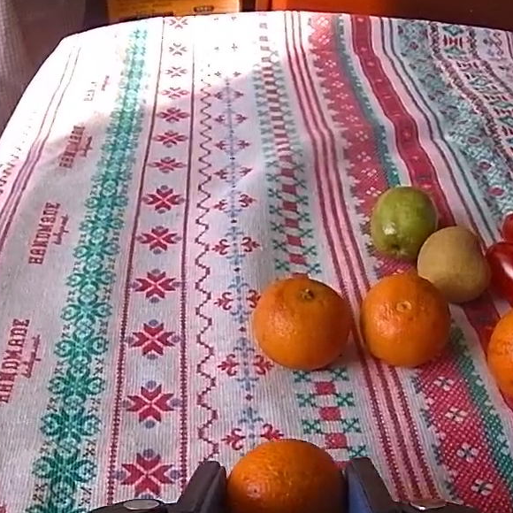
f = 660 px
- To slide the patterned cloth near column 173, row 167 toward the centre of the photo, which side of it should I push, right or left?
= left
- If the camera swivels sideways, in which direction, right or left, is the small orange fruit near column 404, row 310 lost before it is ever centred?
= left
